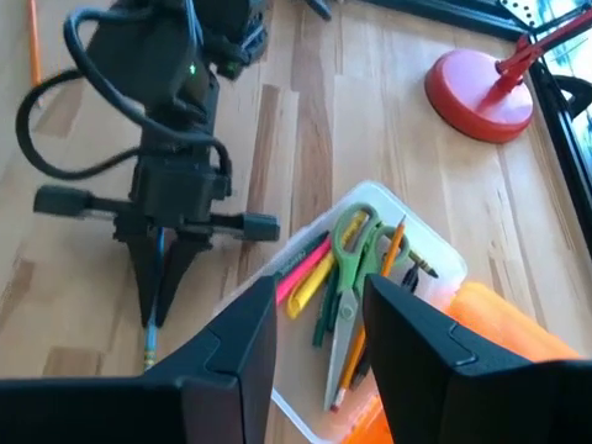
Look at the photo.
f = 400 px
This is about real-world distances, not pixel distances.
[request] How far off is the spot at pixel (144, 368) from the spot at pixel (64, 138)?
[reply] 231 mm.
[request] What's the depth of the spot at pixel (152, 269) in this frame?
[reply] 310 mm.
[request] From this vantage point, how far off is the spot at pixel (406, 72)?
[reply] 554 mm.
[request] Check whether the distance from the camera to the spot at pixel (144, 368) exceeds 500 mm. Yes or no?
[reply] No.
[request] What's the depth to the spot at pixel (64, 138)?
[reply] 372 mm.
